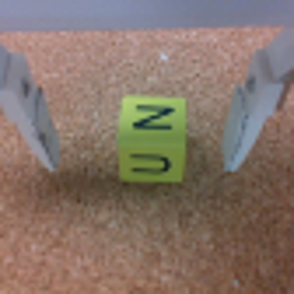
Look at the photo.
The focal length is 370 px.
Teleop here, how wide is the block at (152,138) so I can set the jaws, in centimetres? 3.3
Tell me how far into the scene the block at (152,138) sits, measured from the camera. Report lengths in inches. 7.1
